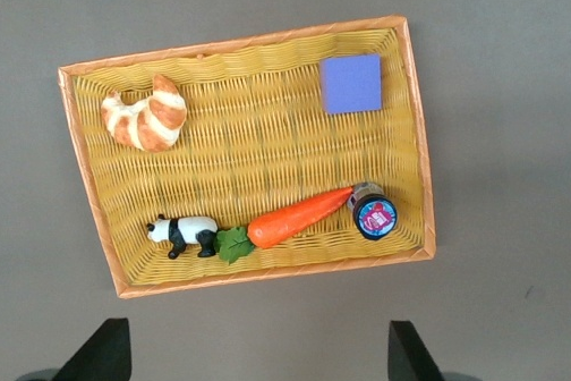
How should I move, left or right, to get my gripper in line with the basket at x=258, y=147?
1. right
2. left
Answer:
2.
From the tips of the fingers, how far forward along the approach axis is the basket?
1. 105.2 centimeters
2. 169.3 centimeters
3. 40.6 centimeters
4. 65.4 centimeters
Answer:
3.
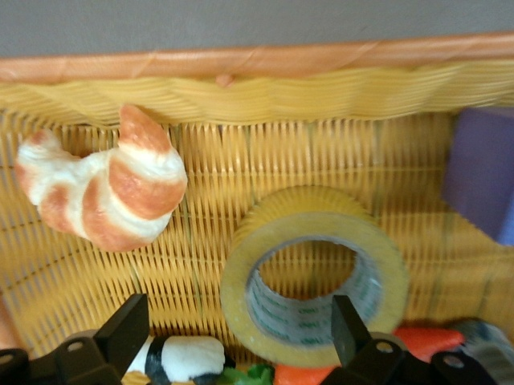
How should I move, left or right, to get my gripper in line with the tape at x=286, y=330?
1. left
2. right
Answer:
2.
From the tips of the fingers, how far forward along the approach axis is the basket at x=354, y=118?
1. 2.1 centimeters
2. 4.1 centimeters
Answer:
2.
